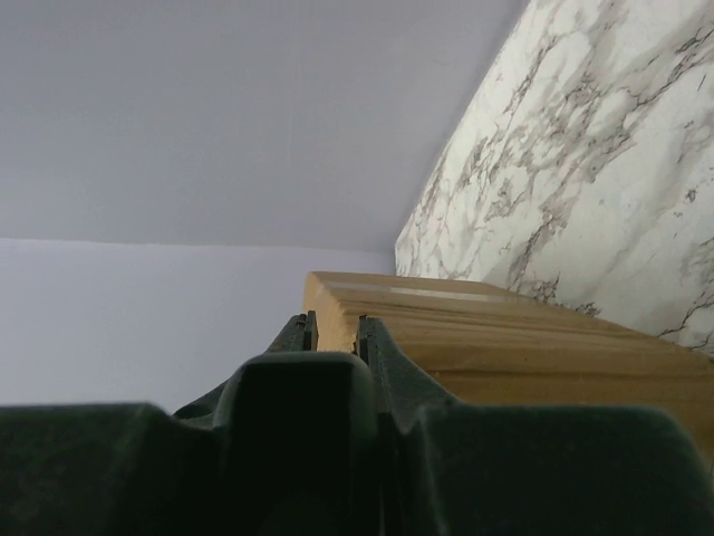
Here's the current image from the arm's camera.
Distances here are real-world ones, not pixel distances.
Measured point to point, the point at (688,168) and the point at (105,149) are 720 mm apart.
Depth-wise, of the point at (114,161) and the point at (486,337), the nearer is the point at (486,337).
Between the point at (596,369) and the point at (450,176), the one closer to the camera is the point at (596,369).
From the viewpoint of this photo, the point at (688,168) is 258 mm away.
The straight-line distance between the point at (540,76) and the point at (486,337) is 316 mm.
